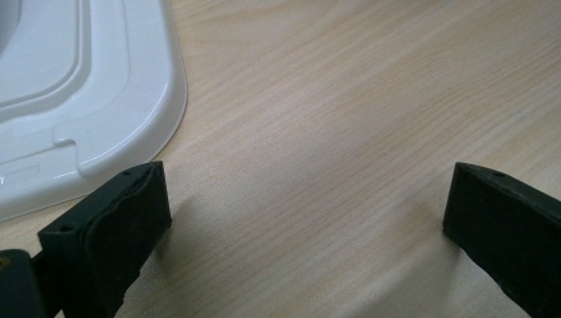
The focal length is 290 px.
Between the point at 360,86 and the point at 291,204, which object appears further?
the point at 360,86

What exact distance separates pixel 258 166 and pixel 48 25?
113 millimetres

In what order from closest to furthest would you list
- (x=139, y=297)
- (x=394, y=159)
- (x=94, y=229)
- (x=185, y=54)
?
(x=94, y=229), (x=139, y=297), (x=394, y=159), (x=185, y=54)

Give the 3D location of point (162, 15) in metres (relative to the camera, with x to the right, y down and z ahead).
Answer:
(-0.053, -0.064, 0.127)

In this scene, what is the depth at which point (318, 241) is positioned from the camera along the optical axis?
0.315 feet

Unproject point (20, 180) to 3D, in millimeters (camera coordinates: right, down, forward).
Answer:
(-86, 7, 94)

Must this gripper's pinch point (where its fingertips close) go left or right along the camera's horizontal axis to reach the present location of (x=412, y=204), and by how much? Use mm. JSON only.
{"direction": "right", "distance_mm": 37}

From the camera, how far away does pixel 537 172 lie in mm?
106

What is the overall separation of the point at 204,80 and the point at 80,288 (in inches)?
3.66

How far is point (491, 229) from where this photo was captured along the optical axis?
70mm

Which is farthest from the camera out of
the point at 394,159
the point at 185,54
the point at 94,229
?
the point at 185,54

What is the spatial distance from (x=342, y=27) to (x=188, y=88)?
3.11 inches

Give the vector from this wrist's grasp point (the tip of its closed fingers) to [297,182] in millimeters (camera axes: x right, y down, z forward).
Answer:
(-4, 1, -8)

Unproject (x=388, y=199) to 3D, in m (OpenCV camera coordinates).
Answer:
(0.038, 0.014, 0.102)

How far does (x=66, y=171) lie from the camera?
0.309 feet

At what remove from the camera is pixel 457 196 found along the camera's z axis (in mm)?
79

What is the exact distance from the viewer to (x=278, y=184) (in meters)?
0.105

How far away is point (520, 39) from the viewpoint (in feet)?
0.446

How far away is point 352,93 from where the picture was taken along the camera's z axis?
0.122 metres

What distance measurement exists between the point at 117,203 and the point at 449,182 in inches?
4.20

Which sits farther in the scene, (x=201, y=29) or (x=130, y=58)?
(x=201, y=29)

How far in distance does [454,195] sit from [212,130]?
86 mm

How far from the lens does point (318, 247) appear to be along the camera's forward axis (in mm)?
95

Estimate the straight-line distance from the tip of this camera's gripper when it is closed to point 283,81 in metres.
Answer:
0.044

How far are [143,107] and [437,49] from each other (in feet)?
0.428

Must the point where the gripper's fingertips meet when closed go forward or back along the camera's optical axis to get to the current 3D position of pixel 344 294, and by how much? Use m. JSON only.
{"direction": "back", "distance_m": 0.024}

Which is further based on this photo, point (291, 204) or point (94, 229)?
point (291, 204)
